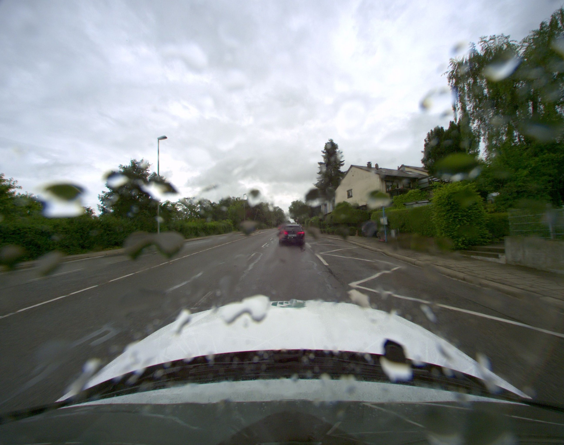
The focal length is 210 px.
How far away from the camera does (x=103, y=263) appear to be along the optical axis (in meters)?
9.73

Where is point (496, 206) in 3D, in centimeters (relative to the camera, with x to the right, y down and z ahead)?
(1070, -76, 1070)

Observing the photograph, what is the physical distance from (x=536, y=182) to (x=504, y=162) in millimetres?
1805

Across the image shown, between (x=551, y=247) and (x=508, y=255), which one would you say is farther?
(x=508, y=255)

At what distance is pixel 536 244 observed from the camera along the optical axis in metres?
5.57

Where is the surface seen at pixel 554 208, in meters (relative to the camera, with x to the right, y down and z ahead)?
(6.62, -0.31, 5.21)

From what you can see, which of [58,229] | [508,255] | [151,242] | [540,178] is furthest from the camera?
[151,242]

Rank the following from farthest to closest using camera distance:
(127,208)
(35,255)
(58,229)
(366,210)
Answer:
(366,210) → (127,208) → (58,229) → (35,255)

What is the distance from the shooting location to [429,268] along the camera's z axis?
687cm

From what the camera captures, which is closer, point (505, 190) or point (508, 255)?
point (508, 255)

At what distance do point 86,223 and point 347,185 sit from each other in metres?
29.0

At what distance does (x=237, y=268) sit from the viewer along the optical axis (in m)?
7.17

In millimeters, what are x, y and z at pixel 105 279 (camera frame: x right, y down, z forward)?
(-5349, 1701, 6243)

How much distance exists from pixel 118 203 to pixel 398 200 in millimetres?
25694

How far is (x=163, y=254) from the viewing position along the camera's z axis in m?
11.2

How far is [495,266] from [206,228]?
113ft

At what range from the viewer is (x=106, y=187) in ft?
61.1

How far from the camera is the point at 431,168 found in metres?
22.1

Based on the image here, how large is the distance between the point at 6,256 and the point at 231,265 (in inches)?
502

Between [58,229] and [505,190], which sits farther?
[58,229]

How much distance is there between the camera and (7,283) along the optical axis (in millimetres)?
6546

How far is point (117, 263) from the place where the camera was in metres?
9.19

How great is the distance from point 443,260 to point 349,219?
17.0 meters
